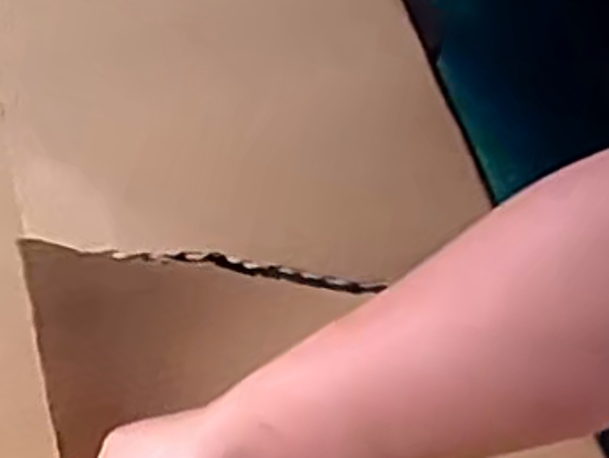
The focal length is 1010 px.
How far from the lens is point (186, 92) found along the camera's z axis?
0.649 meters

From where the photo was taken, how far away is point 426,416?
41.9cm

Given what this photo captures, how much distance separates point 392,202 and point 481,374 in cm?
23.8

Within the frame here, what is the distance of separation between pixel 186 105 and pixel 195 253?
0.104 meters

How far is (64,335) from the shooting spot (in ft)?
1.821

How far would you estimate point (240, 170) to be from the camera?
24.56 inches

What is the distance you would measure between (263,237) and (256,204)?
2.2cm

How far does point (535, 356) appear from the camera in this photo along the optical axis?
39.5cm

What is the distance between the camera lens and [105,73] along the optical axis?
25.76 inches

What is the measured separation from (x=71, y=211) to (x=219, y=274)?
99mm

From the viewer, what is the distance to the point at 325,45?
2.225ft

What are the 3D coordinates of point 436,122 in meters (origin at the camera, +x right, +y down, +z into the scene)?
(0.085, -0.069, 0.667)

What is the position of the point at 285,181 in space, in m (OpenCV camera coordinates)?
(-0.013, -0.030, 0.626)

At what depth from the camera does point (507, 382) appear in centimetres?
40.2

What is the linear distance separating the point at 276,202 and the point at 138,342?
121 mm

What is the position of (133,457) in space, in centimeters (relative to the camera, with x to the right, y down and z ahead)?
(-8.1, 10.6, 48.0)

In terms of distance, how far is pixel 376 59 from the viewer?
0.680 meters
